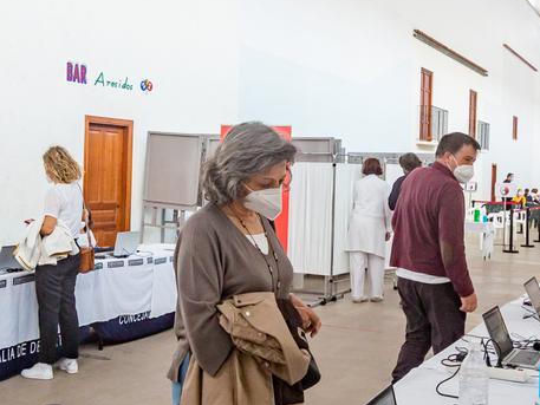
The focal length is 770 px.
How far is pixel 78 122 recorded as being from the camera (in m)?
7.46

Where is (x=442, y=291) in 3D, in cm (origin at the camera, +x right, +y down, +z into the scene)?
(85, 43, 383)

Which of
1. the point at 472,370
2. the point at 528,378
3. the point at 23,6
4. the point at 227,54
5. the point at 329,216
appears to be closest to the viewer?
the point at 472,370

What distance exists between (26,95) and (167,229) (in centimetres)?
248

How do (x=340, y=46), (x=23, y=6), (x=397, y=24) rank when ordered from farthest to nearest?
(x=397, y=24) > (x=340, y=46) > (x=23, y=6)

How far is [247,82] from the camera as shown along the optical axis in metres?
10.2

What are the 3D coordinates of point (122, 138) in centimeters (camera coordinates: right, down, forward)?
(-159, -69, 819)

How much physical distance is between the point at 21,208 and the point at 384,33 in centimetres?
922

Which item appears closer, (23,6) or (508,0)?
(23,6)

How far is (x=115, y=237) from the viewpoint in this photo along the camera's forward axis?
8190 mm

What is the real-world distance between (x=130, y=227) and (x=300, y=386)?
6.53m

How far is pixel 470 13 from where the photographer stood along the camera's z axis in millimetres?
19399

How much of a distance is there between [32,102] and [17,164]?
60 centimetres

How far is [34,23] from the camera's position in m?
6.98

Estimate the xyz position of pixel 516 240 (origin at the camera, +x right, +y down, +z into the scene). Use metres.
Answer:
(5.30, 0.80, 16.74)

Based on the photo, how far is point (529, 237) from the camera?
56.4ft

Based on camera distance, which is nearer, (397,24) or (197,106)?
(197,106)

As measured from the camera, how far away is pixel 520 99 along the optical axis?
2518cm

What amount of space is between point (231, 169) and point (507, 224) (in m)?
13.0

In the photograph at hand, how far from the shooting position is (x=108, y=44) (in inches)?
309

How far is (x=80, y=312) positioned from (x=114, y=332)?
17.5 inches

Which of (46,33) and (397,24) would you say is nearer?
(46,33)

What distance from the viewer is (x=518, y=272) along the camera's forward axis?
11.3m
